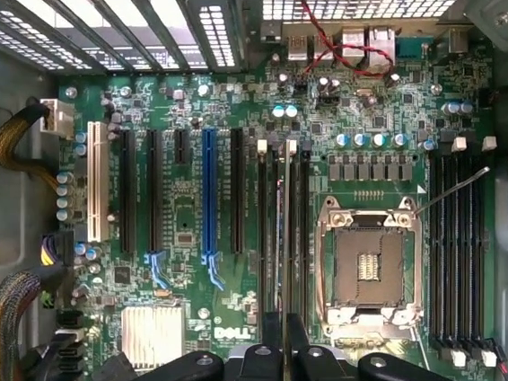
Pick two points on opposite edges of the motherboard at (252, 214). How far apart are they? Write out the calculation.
True size ~ 31.7 cm
Edge pixels: (57, 214), (493, 216)
Apparent size = sqrt((493 - 57)**2 + (216 - 214)**2) = 436 px
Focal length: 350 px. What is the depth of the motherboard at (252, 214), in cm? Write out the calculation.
Distance = focal length * true size / apparent size = 350 * 31.7 / 436 = 25.4 cm
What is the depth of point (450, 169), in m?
0.251
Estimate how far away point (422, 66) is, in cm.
25.8
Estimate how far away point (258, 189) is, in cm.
26.0
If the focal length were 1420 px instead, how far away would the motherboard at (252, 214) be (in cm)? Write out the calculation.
Distance = focal length * true size / apparent size = 1420 * 31.7 / 436 = 103.2 cm
